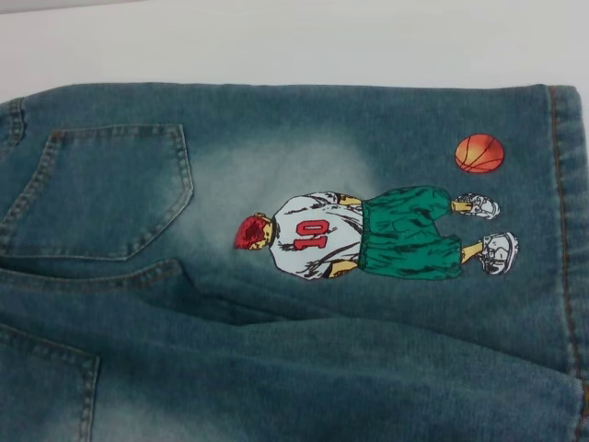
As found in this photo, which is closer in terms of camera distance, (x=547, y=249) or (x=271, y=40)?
(x=547, y=249)

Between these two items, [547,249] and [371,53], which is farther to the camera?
[371,53]

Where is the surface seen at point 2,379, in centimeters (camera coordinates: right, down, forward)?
(-17.4, 9.2, 32.8)

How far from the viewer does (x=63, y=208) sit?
386mm

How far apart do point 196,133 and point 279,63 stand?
8.8 cm

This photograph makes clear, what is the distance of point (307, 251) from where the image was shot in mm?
323

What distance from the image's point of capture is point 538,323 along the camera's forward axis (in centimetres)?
26.7

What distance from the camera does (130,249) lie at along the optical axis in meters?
0.355

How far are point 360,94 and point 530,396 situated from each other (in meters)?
0.215

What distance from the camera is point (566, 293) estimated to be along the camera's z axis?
271 mm

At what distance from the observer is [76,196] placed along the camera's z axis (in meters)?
0.389

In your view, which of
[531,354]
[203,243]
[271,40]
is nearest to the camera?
[531,354]

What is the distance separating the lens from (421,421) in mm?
252

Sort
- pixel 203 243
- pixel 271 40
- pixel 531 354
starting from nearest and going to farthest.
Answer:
1. pixel 531 354
2. pixel 203 243
3. pixel 271 40

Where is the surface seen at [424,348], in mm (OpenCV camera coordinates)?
(59, 60, 268)

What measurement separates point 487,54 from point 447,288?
6.91 inches

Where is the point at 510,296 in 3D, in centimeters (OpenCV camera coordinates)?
(10.4, 3.6, 27.8)

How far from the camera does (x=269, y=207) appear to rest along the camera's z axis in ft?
1.130

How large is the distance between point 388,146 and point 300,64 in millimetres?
116

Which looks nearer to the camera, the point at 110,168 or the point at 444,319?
the point at 444,319

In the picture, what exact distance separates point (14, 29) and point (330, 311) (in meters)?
0.459

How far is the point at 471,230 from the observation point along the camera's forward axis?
30.1 centimetres

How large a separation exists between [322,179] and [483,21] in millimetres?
165
